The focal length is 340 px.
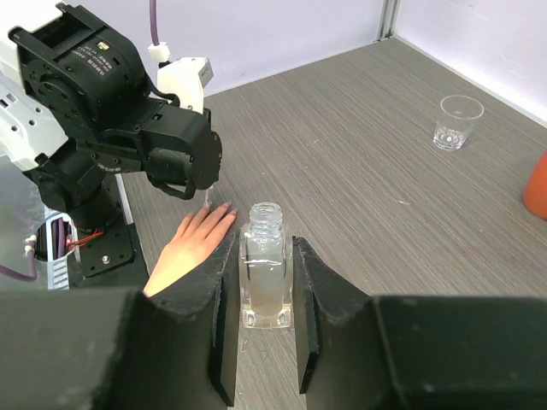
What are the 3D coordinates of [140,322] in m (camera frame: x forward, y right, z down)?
(0.042, -0.017, 0.015)

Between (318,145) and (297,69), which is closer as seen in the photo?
(318,145)

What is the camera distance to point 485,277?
1.369ft

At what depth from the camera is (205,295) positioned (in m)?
0.078

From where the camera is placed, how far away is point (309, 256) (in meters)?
0.112

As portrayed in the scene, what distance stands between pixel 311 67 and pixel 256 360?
2.056ft

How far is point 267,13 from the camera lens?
0.711 meters

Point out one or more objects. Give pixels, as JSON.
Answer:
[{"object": "small clear open bottle", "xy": [266, 269]}]

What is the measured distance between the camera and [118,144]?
29.9 cm

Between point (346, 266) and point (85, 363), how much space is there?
1.408ft

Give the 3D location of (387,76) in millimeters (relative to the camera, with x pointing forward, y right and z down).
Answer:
(718, 243, -276)

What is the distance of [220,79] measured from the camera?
765 mm

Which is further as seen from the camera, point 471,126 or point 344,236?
point 471,126

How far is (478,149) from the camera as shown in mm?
561

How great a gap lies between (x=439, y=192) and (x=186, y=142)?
401 mm

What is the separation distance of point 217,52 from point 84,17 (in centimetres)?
48.9

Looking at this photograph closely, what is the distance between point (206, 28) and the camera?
26.61 inches

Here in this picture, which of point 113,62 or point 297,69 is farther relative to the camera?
point 297,69
